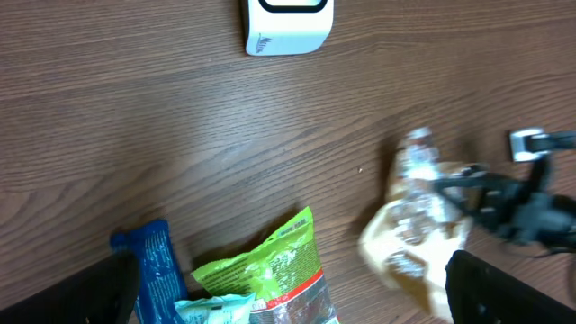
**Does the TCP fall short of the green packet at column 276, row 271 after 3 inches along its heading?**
Yes.

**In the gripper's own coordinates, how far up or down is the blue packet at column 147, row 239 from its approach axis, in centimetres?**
Down by 12 centimetres.

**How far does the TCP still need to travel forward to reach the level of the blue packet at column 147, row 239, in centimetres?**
16 centimetres.

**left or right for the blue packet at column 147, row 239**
Left.

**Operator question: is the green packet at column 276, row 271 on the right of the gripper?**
No.

